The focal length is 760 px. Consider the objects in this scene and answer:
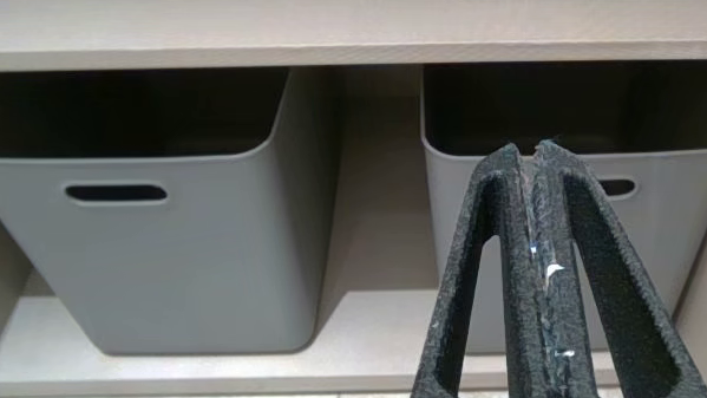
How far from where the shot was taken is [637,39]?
0.49 meters

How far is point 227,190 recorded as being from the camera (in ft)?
2.10

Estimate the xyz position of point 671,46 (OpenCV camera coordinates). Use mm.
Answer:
(213, -103, 490)

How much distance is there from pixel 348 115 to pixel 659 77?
45.7 cm

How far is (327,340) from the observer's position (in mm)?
846

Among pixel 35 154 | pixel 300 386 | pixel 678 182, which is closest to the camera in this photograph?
pixel 678 182

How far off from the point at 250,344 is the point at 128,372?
0.13m

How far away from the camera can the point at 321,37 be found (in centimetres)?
52.0

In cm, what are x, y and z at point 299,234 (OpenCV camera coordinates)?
(-5.0, 3.3, 73.3)

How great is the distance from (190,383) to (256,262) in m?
0.21

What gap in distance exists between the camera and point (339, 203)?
97.1cm

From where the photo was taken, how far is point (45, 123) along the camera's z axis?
74.9 centimetres

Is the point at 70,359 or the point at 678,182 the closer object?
the point at 678,182

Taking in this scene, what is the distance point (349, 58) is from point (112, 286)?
36.5cm

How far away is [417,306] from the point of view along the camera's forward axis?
2.844 ft

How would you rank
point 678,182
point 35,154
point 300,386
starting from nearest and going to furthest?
point 678,182, point 35,154, point 300,386

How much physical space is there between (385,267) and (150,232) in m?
0.30

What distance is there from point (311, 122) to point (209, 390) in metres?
0.31

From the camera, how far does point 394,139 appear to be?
1.04 metres

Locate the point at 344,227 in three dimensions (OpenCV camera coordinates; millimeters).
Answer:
(-11, 34, 944)

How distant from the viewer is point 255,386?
84.3 centimetres

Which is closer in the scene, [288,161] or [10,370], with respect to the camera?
[288,161]
